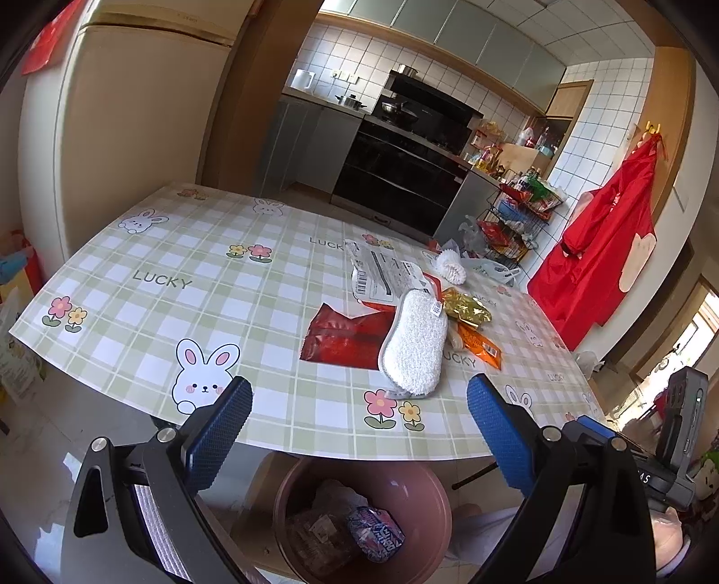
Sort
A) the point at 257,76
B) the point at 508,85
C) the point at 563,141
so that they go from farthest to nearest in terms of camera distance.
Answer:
the point at 508,85
the point at 563,141
the point at 257,76

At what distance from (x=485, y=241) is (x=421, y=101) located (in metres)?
1.421

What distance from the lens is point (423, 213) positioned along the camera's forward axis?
2.160 metres

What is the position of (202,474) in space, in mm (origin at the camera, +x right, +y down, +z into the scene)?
(-47, 54, 62)

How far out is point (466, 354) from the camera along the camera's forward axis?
17.92 inches

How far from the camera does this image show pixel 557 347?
26.12 inches

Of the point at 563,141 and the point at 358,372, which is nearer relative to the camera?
the point at 358,372

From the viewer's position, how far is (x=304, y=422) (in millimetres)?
258

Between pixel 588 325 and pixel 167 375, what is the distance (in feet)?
4.141

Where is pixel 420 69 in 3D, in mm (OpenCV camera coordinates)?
(587, -2120, 1851)

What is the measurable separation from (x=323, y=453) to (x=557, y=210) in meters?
1.862

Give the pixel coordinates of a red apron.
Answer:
(598, 256)

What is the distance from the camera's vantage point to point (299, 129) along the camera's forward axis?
1507 mm

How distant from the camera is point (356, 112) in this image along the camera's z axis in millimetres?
1719

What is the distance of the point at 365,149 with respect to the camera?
6.266 feet

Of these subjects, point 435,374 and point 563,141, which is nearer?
point 435,374

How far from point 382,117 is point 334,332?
225.1 centimetres

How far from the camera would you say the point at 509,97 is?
173.8cm
